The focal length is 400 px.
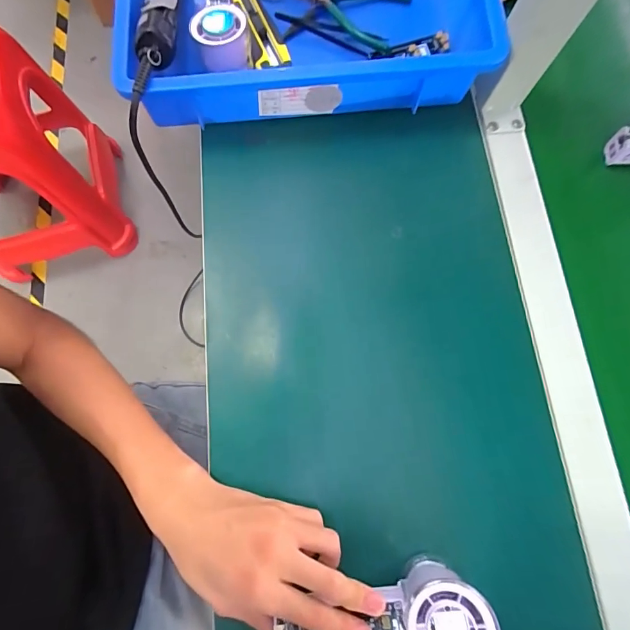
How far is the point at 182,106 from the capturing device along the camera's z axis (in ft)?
1.243

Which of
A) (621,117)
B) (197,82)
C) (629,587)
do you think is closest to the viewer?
(197,82)

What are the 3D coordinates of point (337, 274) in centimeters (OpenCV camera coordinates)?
(2.7, -5.4, 52.0)

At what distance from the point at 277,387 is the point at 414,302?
0.220 m

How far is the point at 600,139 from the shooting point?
453 mm

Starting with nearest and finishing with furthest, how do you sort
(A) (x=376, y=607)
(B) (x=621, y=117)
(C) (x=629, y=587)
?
1. (A) (x=376, y=607)
2. (C) (x=629, y=587)
3. (B) (x=621, y=117)

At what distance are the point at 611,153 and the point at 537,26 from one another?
0.159 metres

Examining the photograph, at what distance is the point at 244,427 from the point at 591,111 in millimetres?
554

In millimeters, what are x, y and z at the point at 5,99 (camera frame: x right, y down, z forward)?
(-656, -457, 772)

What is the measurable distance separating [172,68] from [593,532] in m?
0.604

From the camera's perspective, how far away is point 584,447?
17.66 inches

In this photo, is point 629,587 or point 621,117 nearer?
point 629,587

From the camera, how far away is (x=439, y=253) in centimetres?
48.5

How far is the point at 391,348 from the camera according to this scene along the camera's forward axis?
0.547m

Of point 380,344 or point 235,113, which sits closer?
point 235,113

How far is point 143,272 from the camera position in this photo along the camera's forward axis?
3.933 feet

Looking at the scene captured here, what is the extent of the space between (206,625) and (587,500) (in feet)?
1.415

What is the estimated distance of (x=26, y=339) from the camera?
35.3 cm

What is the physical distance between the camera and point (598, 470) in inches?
17.30

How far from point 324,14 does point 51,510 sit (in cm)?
59.2

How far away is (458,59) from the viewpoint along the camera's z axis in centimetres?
36.1

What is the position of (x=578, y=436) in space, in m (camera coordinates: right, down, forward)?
(0.276, 0.127, 0.455)
